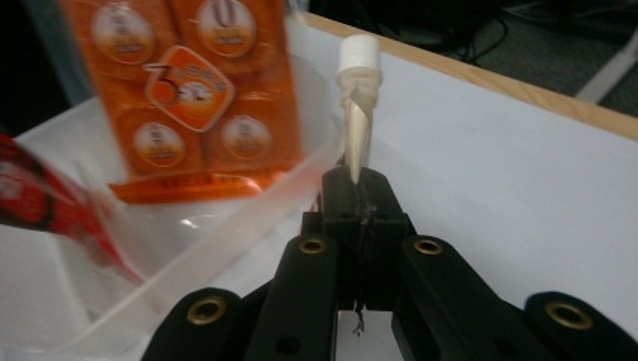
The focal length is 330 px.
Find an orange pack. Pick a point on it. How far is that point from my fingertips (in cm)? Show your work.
Where the fingertips would meet: at (344, 199), depth ~ 11.2 cm
Orange pack: at (187, 59), depth ~ 22.1 cm
Ahead = object depth - fingertip depth = 22.1 - 11.2 = 10.9 cm
Right of the fingertips ~ -9.8 cm
Down from the fingertips ~ -8.8 cm
Total distance = sqrt(ahead**2 + right**2 + down**2) = sqrt(10.9**2 + (-9.8)**2 + (-8.8)**2) = 17.1 cm
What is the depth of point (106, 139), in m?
0.266
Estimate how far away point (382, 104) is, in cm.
33.3
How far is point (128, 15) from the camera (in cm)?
20.7
